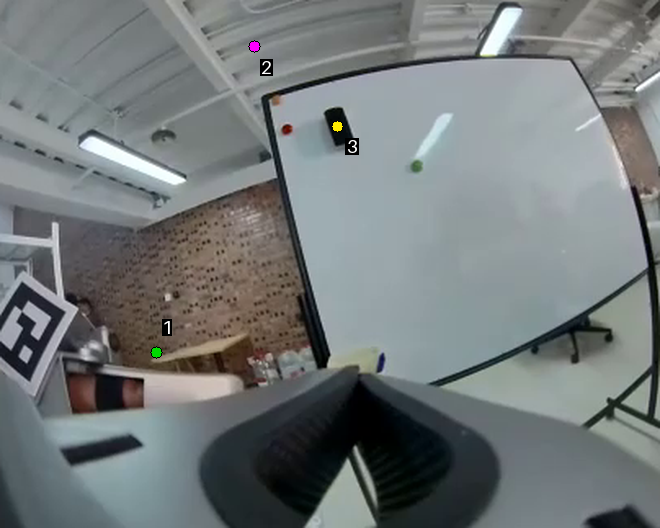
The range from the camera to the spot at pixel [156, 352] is 3.25 meters.
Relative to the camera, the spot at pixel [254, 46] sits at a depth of 1.46 meters.
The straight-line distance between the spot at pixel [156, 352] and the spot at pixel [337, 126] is 4.08 meters.
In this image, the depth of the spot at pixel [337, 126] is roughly 0.57 meters.
